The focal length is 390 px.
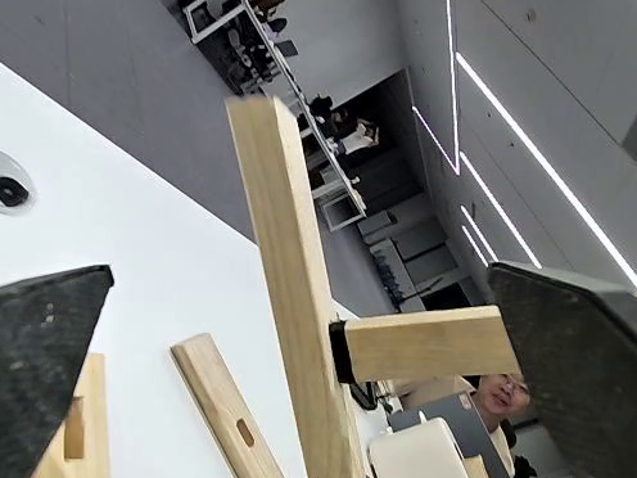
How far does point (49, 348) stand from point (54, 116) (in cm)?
36.9

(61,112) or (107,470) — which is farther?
(61,112)

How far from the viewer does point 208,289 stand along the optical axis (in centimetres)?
45.5

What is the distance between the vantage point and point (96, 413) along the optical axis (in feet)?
0.77

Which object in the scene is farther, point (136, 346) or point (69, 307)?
point (136, 346)

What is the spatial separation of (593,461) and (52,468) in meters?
0.24

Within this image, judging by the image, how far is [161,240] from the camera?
41.9 centimetres

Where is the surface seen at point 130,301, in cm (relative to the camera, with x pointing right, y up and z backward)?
(-16.1, -5.4, -33.3)

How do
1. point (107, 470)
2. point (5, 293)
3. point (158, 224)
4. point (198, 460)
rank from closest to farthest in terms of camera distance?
point (5, 293), point (107, 470), point (198, 460), point (158, 224)

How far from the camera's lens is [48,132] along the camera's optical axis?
0.34 meters

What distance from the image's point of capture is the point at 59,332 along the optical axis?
74 mm

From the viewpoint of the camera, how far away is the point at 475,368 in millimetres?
141

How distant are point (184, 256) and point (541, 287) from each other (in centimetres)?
42.0

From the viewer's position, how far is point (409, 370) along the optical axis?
0.468ft

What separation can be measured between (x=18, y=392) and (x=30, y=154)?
320 millimetres

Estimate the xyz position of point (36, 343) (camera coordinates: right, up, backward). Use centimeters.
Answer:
(-4.9, -1.8, -6.7)

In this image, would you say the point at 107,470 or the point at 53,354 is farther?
the point at 107,470

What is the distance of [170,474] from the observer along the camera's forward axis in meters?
0.28

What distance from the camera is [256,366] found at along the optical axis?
1.532ft

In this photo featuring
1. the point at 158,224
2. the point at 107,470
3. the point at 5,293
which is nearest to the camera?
the point at 5,293

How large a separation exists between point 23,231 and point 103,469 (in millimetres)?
167

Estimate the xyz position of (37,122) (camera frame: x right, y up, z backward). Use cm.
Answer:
(-23.4, 9.6, -33.8)

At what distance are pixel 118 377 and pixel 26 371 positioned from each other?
0.25m
